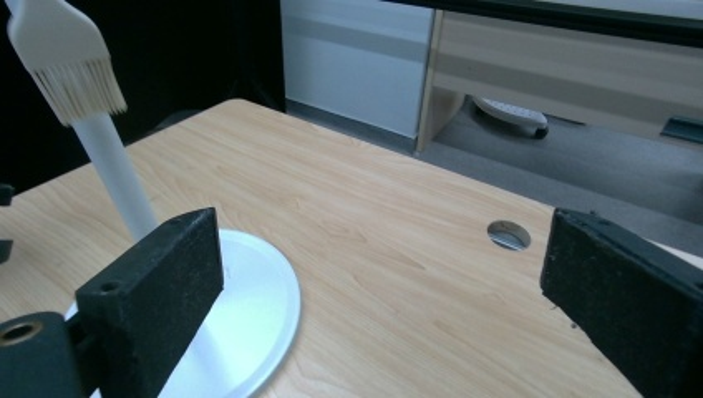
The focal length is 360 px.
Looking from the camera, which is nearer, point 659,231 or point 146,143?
point 146,143

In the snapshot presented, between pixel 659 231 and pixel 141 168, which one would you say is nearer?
pixel 141 168

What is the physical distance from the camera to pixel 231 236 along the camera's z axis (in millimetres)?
396

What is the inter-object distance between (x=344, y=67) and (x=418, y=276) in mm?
1462

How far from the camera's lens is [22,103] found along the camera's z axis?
1.232 m

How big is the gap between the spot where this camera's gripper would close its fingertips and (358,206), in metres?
0.348

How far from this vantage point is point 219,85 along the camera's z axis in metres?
1.902

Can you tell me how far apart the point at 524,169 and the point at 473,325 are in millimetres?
1445

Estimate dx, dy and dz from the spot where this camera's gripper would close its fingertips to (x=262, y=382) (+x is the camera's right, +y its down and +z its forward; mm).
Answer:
(-77, 137, 167)

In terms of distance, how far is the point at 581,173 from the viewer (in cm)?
158.9

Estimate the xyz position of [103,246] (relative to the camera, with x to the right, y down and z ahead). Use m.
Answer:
(-0.275, 0.053, 0.397)

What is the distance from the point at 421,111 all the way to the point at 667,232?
1022mm

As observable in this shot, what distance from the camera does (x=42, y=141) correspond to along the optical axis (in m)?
1.328

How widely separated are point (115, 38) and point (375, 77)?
1.042m

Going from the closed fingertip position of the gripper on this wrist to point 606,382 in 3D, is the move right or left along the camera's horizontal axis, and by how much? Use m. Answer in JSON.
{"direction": "right", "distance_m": 0.201}

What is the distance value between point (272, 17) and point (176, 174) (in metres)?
1.081

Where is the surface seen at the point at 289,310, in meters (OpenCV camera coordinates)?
(-0.056, 0.102, 0.327)

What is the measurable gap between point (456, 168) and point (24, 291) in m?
1.498

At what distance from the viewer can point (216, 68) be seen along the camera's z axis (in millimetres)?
1839

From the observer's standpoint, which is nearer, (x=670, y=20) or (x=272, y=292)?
(x=272, y=292)

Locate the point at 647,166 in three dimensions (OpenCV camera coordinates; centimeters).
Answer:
(136.4, -14.7, 164.4)

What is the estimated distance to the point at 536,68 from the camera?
1.262m

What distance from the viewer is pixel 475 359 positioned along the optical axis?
0.308 metres

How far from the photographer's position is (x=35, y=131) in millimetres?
1299

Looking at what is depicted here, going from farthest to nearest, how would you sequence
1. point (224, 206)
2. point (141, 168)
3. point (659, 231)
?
point (659, 231), point (141, 168), point (224, 206)

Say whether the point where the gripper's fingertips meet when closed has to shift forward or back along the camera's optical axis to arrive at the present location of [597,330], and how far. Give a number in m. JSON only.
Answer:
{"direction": "back", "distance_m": 0.035}

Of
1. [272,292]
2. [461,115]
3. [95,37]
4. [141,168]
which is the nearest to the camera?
[95,37]
